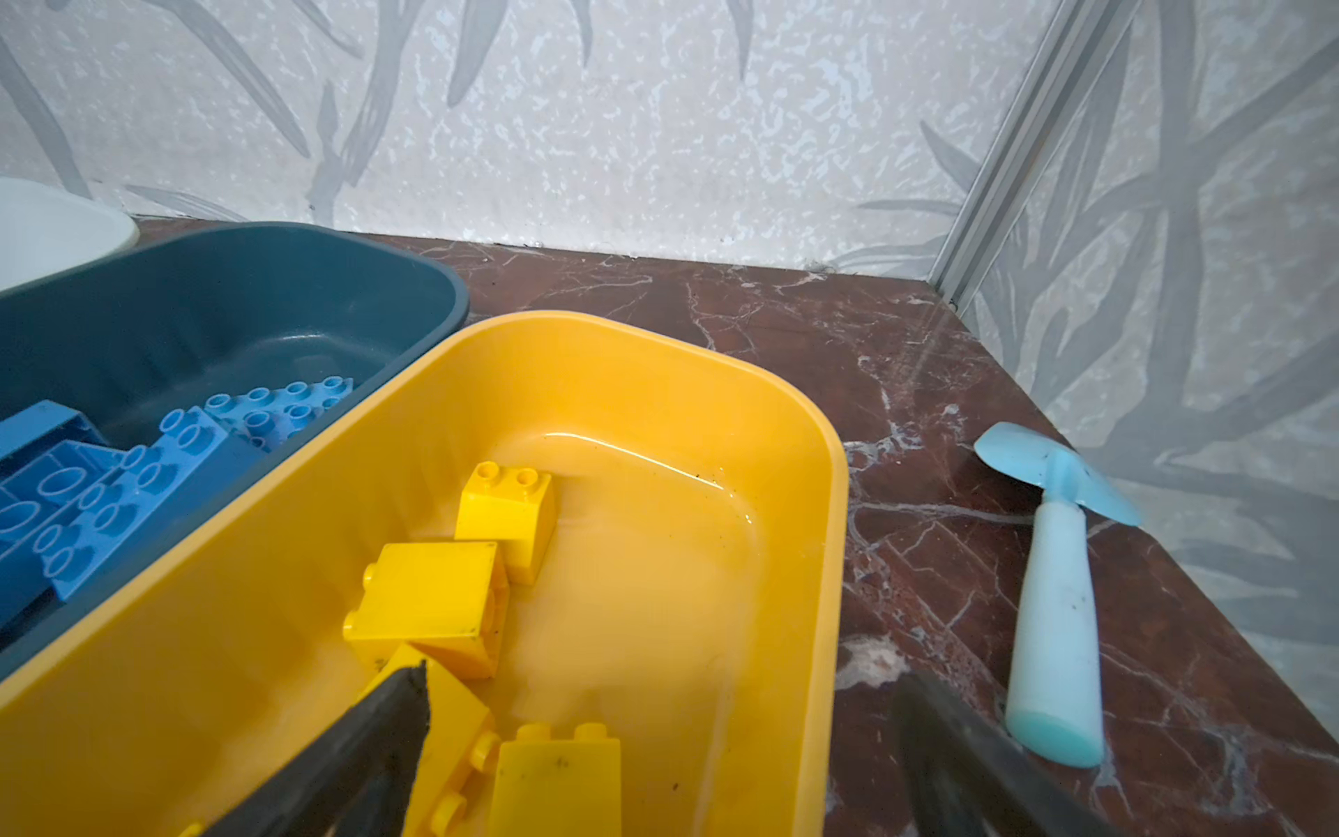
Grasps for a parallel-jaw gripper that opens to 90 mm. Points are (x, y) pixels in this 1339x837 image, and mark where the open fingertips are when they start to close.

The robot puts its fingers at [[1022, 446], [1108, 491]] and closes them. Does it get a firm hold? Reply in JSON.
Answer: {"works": false, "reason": "finger_hits_object"}

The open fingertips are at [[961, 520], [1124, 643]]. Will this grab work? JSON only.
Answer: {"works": true}

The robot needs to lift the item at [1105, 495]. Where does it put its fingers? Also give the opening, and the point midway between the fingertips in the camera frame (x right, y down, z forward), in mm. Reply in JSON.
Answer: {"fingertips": [[975, 517], [1103, 599]], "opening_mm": 54, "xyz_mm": [177, 58, 217]}

